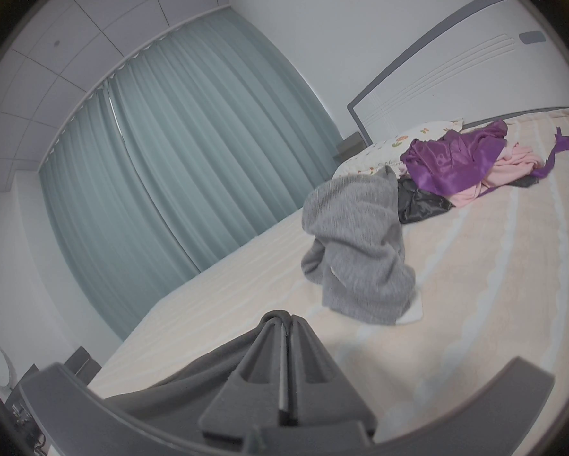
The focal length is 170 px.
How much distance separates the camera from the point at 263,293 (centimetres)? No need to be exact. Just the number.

31

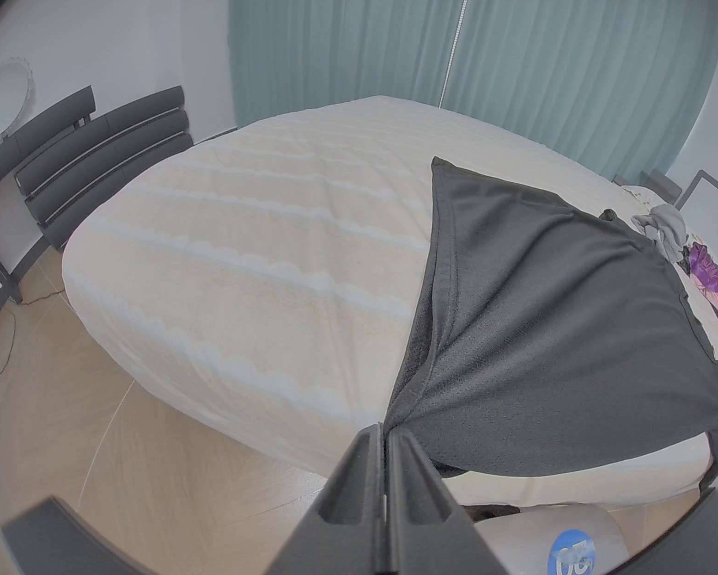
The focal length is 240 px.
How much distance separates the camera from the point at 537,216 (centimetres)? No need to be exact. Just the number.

25

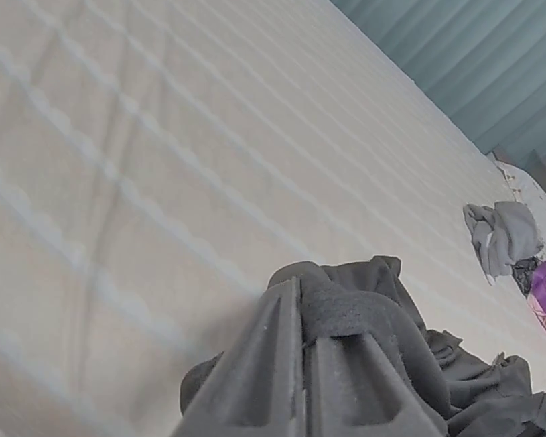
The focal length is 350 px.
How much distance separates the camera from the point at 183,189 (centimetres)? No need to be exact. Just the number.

32

